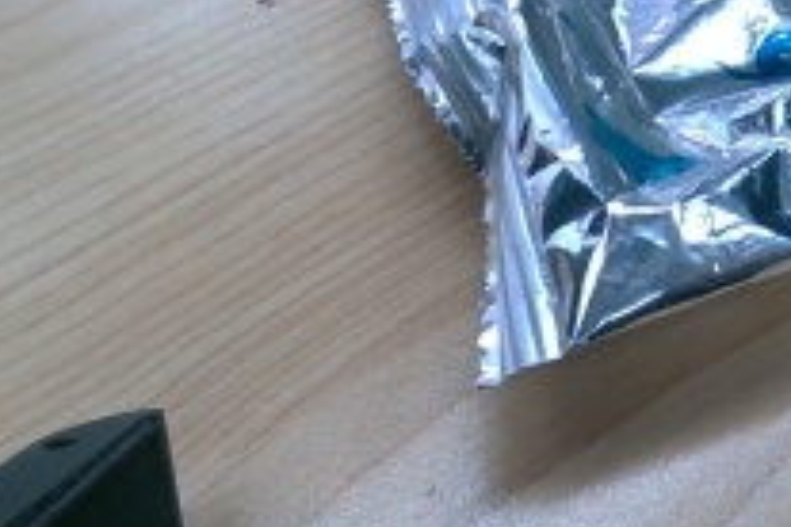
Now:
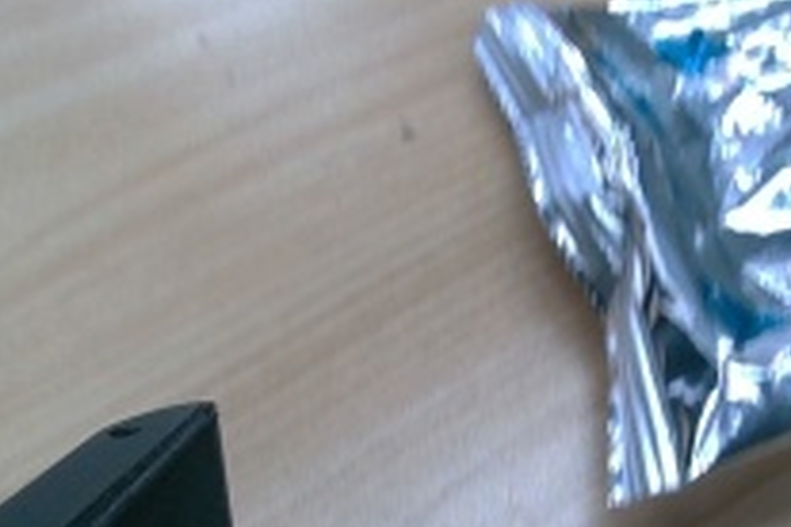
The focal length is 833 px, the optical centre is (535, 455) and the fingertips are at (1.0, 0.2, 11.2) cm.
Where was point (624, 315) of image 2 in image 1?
[501, 168]
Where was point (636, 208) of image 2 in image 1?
[511, 35]
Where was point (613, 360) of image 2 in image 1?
[489, 226]
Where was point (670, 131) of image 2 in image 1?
out of view
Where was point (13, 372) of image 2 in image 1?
out of view
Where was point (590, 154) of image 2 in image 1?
out of view
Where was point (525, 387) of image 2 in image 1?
[398, 276]
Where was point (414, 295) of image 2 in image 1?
[266, 178]
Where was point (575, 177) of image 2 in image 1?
[446, 18]
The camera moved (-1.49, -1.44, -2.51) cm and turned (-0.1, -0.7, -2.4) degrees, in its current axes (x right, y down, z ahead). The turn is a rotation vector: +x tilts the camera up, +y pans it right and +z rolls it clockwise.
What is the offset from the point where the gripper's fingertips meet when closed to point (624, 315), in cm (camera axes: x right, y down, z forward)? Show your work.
Match in image 1: (501, 168)
Lens distortion: small
Corrected for the turn = (501, 168) rotated by (0.1, 0.7, 2.4) degrees = (523, 166)
Shift in y = 166 - 315 = -149 px
Pixels from centre = 166 - 455 = -289 px
Depth = (focal length * move down - pixels from centre * move ahead) / shift = (833 * (-1.44) - (-289) * (-2.51)) / (-149) = (-1199.52 - 725.39) / (-149) = -1924.91 / (-149) = 12.9 cm
Right of the camera = (x - centre x) * depth / focal length = (624 - 535) * 12.9 / 833 = 1.4 cm
Down from the camera = (y - centre y) * depth / focal length = (315 - 455) * 12.9 / 833 = -2.2 cm
From the fingertips = (right, down, depth) - fingertips = (1.4, -2.2, 12.9) - (1.0, 0.2, 11.2) = (0.4, -2.4, 1.7) cm
Between the fingers? no
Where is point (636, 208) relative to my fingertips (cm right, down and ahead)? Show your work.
Match in image 1: (511, 35)
Lens distortion: small
Corrected for the turn = (511, 35) rotated by (0.1, 0.7, 2.4) degrees = (539, 33)
Shift in y = 33 - 208 = -175 px
Pixels from centre = 33 - 455 = -422 px
Depth = (focal length * move down - pixels from centre * move ahead) / shift = (833 * (-1.44) - (-422) * (-2.51)) / (-175) = (-1199.52 - 1059.22) / (-175) = -2258.74 / (-175) = 12.9 cm
Right of the camera = (x - centre x) * depth / focal length = (636 - 535) * 12.9 / 833 = 1.6 cm
Down from the camera = (y - centre y) * depth / focal length = (208 - 455) * 12.9 / 833 = -3.8 cm
From the fingertips = (right, down, depth) - fingertips = (1.6, -3.8, 12.9) - (1.0, 0.2, 11.2) = (0.6, -4.0, 1.7) cm
Between the fingers? no
